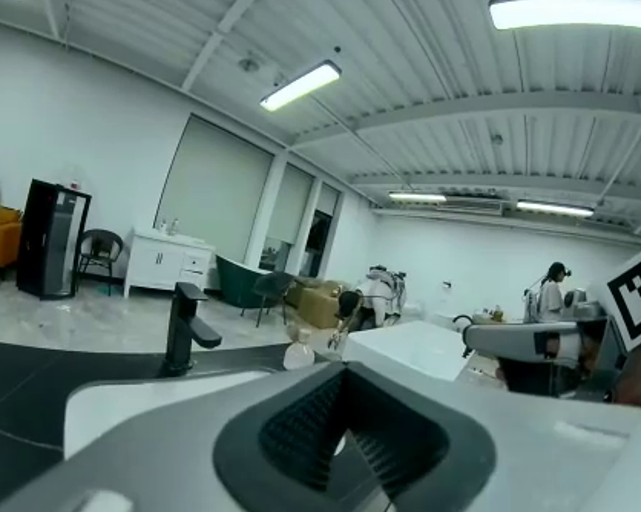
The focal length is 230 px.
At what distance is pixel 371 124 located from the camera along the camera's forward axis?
237.7cm

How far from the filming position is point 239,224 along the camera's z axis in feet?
11.81

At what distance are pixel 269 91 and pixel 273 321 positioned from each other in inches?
113.49

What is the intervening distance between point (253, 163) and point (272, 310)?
2.33 m

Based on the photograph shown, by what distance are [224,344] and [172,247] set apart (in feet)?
4.29

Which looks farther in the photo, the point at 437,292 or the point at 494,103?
the point at 437,292

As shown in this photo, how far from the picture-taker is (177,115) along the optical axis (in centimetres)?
254.1

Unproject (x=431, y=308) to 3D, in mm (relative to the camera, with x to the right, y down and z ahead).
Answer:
(2191, 1072, 4235)

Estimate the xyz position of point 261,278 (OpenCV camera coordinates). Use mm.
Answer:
(-777, 294, 3012)

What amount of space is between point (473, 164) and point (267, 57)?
2903 mm

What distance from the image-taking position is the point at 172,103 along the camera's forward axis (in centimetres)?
245.1

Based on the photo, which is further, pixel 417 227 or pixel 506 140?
pixel 417 227

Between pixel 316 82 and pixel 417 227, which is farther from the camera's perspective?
pixel 417 227

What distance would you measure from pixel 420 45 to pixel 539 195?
10.454ft

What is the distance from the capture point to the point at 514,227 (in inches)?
133.49

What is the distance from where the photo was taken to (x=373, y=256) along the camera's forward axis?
5190mm

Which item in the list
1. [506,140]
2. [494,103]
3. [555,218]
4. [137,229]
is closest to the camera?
[494,103]

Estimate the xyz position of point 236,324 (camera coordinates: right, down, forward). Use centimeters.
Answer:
(-95.7, 78.0, 254.4)

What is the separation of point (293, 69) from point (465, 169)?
2696 millimetres

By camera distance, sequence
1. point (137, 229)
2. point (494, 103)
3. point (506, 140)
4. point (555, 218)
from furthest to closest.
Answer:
point (555, 218) > point (137, 229) > point (506, 140) > point (494, 103)

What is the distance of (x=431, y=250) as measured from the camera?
4376mm

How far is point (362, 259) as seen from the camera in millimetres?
5015

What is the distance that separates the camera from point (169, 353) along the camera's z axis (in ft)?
1.34
